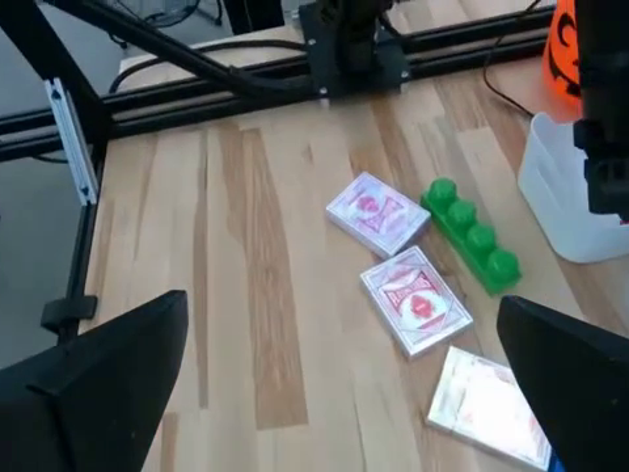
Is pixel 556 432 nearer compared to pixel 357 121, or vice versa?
pixel 556 432

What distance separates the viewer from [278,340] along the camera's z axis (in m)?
0.412

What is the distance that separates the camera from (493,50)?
56.9 cm

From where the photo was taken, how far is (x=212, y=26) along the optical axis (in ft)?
7.152

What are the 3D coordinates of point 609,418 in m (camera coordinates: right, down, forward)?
(0.051, 0.031, 0.074)

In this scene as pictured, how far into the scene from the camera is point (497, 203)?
464 mm

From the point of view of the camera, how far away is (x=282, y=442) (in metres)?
0.365

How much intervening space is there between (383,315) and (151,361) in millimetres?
334

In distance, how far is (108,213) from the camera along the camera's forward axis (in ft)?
1.704

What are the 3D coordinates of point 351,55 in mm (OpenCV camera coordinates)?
(47, -227, 537)

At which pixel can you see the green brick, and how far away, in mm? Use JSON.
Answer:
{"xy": [473, 236], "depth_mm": 406}

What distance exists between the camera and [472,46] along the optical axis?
0.587 m

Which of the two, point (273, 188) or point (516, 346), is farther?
point (273, 188)

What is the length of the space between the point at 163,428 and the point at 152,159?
1.106ft

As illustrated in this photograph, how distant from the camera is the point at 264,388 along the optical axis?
0.390 metres

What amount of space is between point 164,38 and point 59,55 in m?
0.122

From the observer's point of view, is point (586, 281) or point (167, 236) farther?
point (167, 236)

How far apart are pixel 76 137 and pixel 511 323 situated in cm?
55.3

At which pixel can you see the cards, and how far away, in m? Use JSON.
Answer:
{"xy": [416, 302], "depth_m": 0.396}
